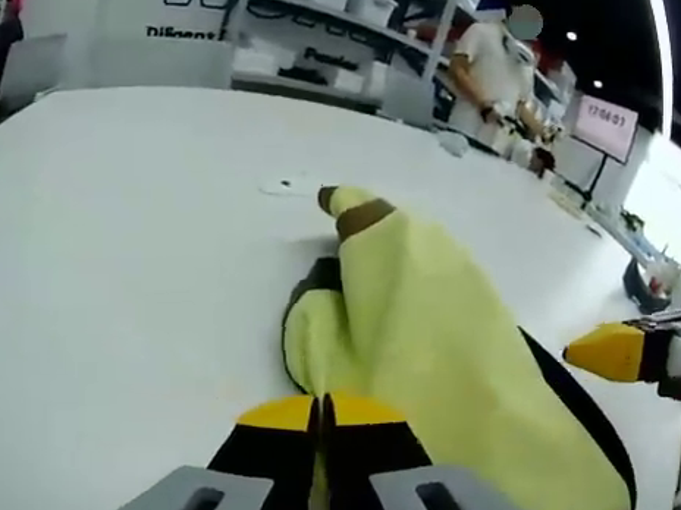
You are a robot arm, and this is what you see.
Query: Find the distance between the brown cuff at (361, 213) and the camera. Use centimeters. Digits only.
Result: 18.6
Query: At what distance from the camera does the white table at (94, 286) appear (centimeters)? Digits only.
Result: 14.3
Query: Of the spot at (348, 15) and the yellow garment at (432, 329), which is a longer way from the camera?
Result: spot at (348, 15)
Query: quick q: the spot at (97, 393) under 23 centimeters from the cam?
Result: yes
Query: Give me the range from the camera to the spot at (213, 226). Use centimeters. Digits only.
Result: 22.7
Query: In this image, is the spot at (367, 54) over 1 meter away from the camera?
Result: yes
